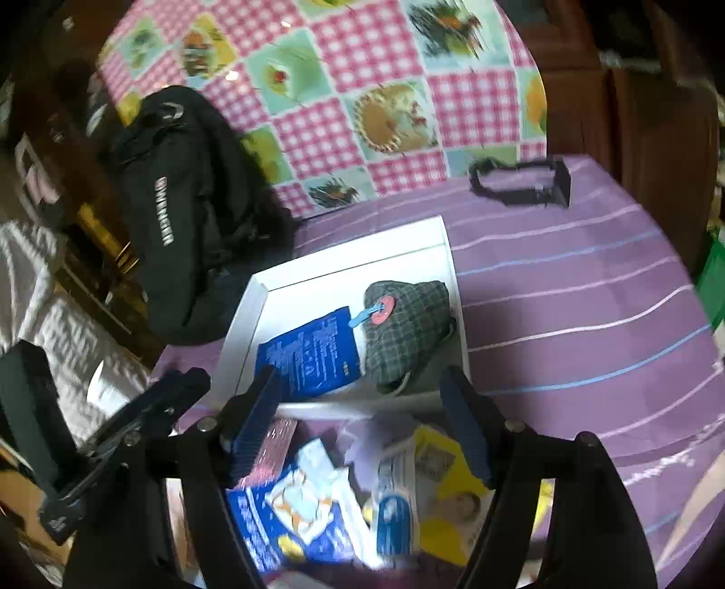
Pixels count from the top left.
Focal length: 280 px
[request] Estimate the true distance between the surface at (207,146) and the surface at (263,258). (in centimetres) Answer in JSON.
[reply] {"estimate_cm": 19.8}
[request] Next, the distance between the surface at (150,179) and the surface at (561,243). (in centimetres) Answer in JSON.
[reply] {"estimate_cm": 59.0}
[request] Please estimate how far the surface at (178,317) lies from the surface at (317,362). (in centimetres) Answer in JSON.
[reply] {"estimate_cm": 22.8}
